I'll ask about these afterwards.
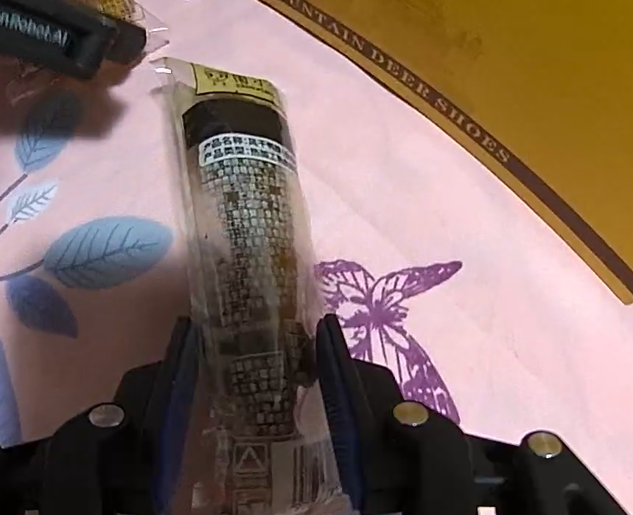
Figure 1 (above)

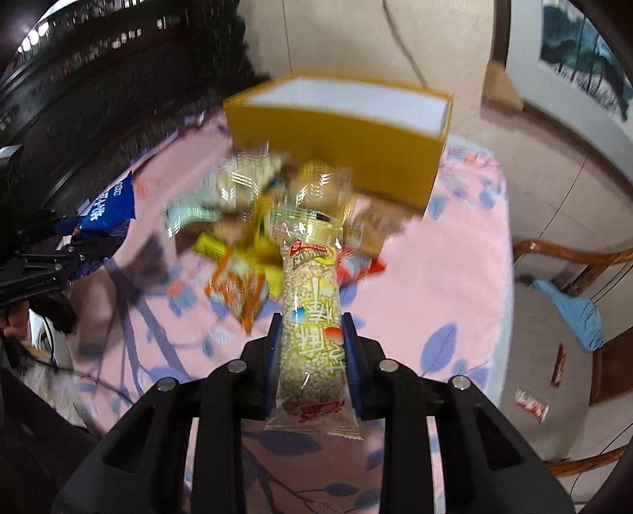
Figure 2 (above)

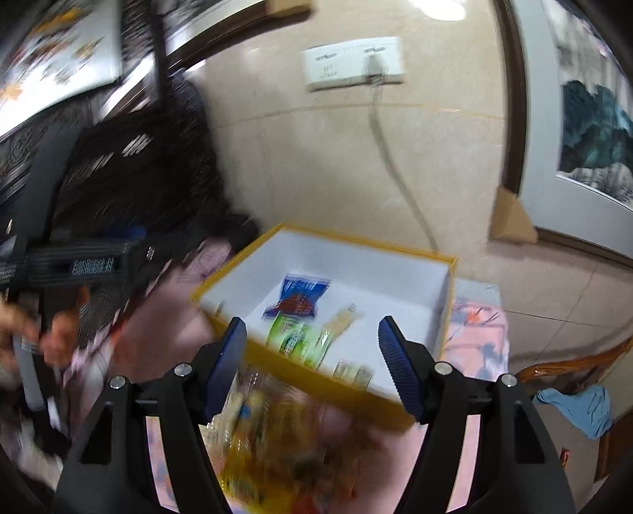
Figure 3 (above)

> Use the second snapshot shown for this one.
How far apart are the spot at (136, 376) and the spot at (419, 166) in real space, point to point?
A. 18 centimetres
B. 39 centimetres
B.
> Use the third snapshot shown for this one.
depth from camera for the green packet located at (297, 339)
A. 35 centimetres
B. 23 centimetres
A.
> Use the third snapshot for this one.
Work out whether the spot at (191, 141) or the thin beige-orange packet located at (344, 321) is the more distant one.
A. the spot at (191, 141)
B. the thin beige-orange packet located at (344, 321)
A.
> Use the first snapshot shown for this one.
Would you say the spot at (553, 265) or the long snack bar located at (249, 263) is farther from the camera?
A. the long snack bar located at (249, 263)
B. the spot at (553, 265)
B.
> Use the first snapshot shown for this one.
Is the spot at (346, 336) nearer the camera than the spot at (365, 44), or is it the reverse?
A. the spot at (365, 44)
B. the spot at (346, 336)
B.
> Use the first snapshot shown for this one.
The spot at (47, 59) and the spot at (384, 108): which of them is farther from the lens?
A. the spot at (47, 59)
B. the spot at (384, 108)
B.
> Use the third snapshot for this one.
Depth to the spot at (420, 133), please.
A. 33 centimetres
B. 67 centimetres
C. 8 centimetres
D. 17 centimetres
A.
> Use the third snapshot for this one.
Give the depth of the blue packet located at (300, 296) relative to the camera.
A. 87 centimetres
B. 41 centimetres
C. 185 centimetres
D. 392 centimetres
B.
